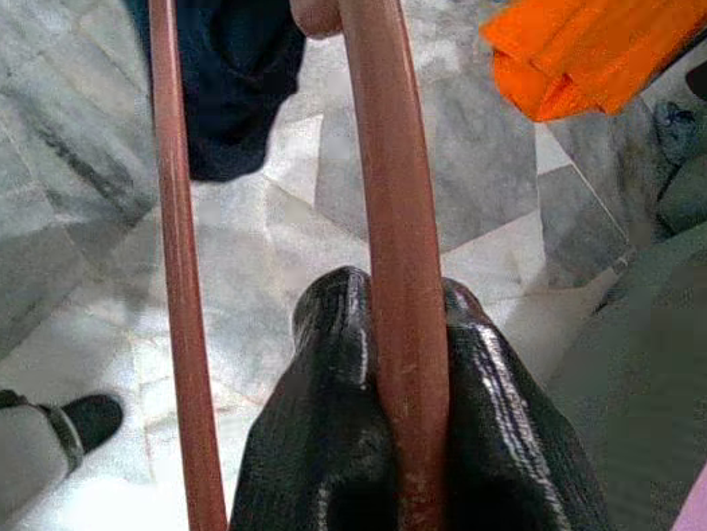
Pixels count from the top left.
**Question:** If I'm looking through this camera, how far away is the point at (678,132) in m? Return JSON.
**Answer:** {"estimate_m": 1.152}

**Question:** The point at (368,354) further away than the point at (454,221)? Return JSON.
**Answer:** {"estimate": false}

**Question:** Judging from the image, how far is the point at (454,221) from the point at (566,166) in m? Return JSON.
**Answer:** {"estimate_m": 0.292}

**Question:** What's the depth to the point at (81,512) in m? Return JSON.
**Answer:** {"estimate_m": 0.637}

**Question:** Quick one: depth of the point at (566,166) in m? Return JSON.
**Answer:** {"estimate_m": 1.060}

**Question:** How much depth separates the point at (532,260) from the point at (641,167) in m? Return JSON.
**Answer:** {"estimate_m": 0.158}

